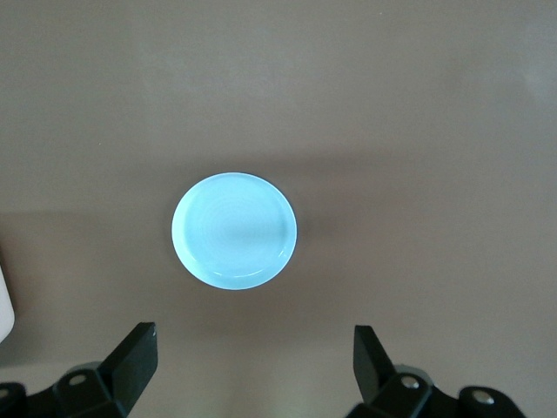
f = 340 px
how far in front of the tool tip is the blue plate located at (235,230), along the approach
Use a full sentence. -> The along-axis distance from the fingertips to the blue plate works out to 357 millimeters.
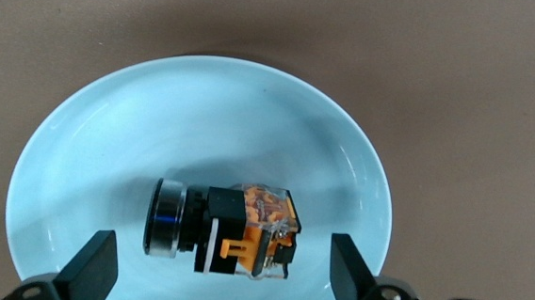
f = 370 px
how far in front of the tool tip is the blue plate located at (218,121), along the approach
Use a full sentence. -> The along-axis distance from the fingertips to the blue plate works out to 20 millimeters.
